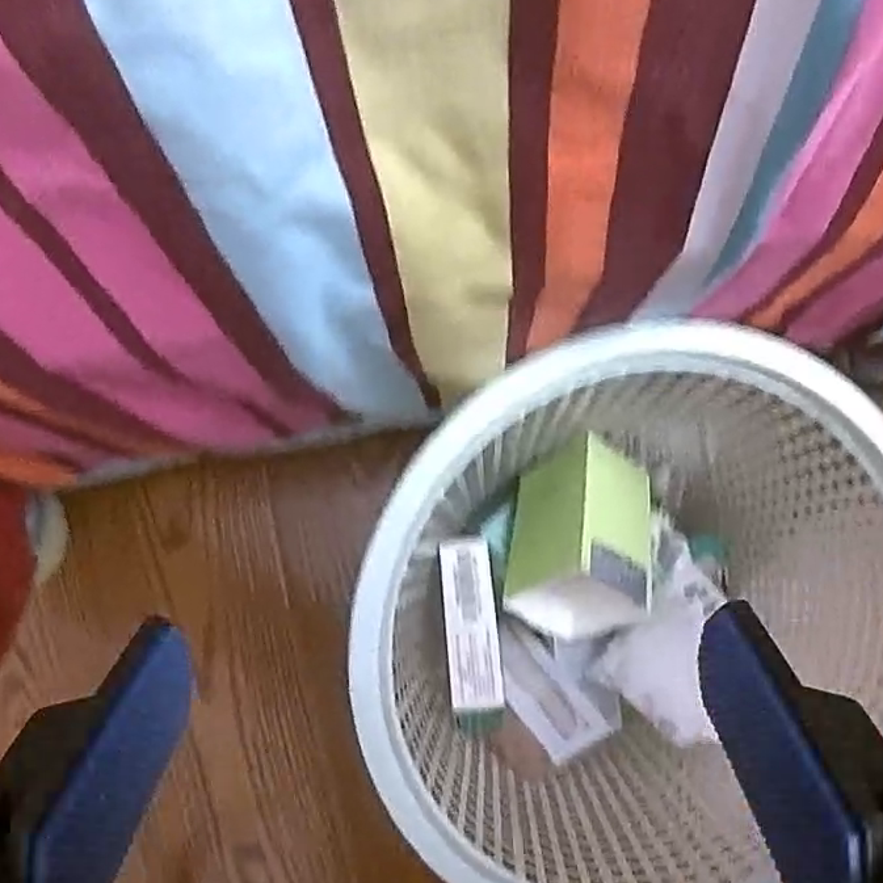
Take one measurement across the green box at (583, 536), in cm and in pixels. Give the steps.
Real size ~ 7.2 cm
Edges: (513, 530), (651, 543)
Apparent size = sqrt((651 - 513)**2 + (543 - 530)**2) = 139 px
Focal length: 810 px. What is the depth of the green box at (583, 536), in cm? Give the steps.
Depth = focal length * real size / apparent size = 810 * 7.2 / 139 = 42.0 cm
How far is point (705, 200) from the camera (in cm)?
19.4
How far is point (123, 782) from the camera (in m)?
0.09
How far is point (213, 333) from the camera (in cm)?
21.4
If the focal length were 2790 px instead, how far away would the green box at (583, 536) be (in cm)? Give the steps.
Depth = focal length * real size / apparent size = 2790 * 7.2 / 139 = 144.5 cm
